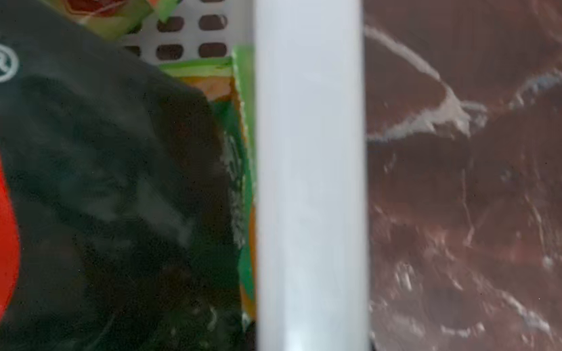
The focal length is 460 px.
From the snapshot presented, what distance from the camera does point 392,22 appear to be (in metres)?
0.17

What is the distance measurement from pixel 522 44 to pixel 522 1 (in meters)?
0.02

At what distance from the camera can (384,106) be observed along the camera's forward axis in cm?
17.2

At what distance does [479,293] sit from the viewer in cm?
17.6

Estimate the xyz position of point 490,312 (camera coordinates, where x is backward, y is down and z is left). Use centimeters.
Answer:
(-17.6, 4.5, -7.8)

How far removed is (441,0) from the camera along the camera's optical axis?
0.17 meters

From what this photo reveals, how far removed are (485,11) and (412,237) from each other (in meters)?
0.09

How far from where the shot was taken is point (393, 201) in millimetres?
176

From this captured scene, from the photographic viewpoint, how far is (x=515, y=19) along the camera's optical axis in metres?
0.16

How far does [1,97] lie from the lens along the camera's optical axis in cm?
8.9

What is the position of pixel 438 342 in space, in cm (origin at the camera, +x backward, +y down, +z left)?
(-18.0, 5.6, -5.9)

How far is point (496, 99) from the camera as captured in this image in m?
0.17

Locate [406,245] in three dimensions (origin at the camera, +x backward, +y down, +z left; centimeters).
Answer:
(-17.7, 2.3, -4.8)

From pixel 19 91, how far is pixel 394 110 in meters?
0.12

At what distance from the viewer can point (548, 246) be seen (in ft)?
0.56
